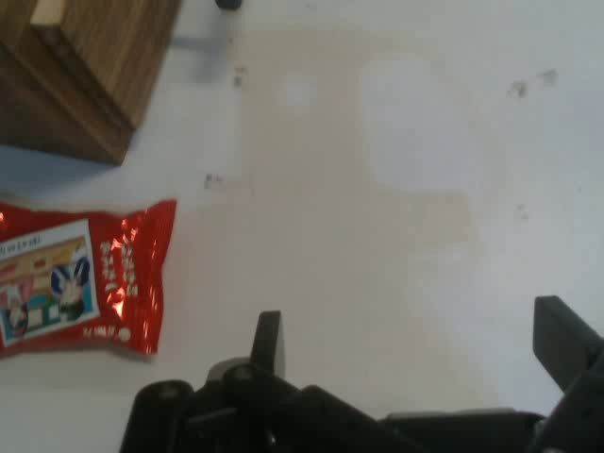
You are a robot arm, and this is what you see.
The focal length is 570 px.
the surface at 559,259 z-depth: 0.33m
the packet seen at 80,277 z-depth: 0.31m
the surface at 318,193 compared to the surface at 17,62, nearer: the surface at 17,62
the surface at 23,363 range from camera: 0.32m
